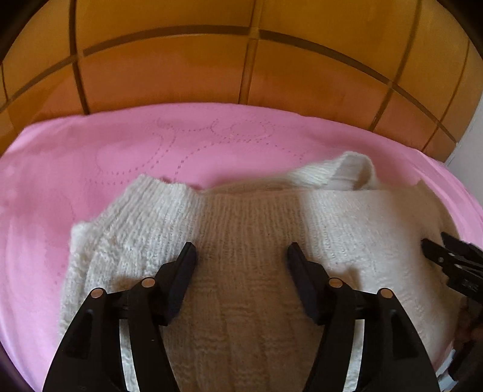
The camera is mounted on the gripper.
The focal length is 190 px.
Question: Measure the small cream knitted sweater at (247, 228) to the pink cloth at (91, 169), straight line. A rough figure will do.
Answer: 23 cm or so.

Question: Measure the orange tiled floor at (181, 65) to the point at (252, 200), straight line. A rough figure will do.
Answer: 32 cm or so.

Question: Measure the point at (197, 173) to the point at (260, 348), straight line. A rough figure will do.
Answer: 18 cm or so.

